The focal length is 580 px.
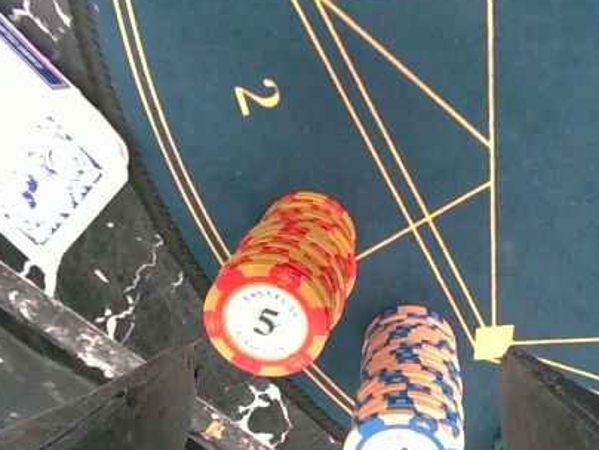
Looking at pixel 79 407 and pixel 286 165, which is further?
pixel 286 165

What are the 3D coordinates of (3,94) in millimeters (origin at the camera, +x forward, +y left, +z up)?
(230, 110, 48)

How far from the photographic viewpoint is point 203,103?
0.766 feet

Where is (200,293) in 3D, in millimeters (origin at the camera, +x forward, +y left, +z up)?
(263, 44, -31)

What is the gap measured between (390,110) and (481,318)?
0.312 ft

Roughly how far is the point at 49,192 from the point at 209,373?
0.357ft

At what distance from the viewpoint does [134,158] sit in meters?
0.247

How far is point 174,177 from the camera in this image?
247mm

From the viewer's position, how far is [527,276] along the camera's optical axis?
23.1 centimetres

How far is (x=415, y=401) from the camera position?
0.615ft

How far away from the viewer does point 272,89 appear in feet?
0.745

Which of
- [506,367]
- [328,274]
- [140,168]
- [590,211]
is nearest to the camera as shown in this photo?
[506,367]

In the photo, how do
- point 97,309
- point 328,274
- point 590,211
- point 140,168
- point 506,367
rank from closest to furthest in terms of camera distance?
point 506,367 < point 328,274 < point 590,211 < point 140,168 < point 97,309

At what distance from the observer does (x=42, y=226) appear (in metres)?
0.247

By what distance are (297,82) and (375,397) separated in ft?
0.390

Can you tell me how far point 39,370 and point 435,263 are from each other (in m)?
0.211

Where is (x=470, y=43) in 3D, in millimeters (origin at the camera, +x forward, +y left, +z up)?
(208, -61, 64)

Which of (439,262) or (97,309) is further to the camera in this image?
(97,309)

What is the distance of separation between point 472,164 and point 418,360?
7.7cm

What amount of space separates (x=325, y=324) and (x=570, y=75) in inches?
4.90

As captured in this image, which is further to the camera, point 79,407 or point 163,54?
point 163,54

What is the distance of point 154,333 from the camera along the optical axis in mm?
279

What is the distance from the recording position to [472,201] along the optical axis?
0.225 m
